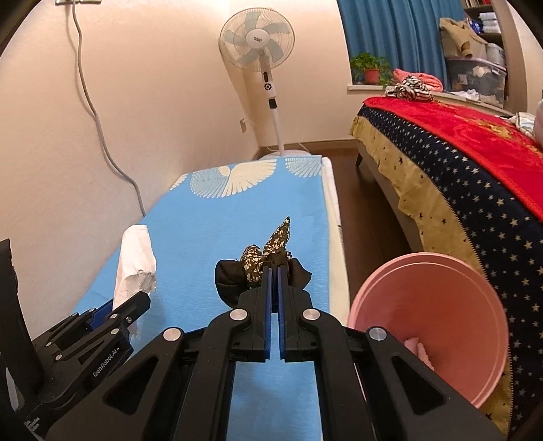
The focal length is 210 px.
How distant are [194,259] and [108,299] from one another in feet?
0.62

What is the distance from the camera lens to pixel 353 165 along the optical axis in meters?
1.32

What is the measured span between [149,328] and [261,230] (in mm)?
241

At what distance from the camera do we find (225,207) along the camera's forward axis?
462 mm

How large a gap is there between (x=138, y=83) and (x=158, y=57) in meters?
0.16

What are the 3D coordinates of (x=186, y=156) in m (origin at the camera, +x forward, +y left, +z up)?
(0.708, 0.309, 0.233)

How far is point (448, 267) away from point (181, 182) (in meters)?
0.70

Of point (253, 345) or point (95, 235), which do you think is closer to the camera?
point (253, 345)

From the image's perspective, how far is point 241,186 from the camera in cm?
53.2

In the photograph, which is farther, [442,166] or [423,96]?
[423,96]

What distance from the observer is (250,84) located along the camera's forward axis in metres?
1.34

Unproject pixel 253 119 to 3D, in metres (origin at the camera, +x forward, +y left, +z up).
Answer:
(1.500, 0.139, 0.767)

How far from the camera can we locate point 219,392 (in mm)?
43

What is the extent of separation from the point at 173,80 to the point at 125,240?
691mm

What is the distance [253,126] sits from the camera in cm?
150.8

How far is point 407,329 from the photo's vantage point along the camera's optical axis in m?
0.33

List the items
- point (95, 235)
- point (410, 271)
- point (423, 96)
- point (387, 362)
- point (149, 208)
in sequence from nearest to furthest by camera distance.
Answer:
point (387, 362) < point (410, 271) < point (95, 235) < point (149, 208) < point (423, 96)

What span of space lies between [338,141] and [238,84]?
0.86 metres

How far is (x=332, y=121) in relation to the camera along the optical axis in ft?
4.72

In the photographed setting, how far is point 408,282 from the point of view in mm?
272

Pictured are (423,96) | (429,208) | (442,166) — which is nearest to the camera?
(442,166)

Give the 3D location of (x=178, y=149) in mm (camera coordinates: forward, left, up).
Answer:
(663, 321, 244)
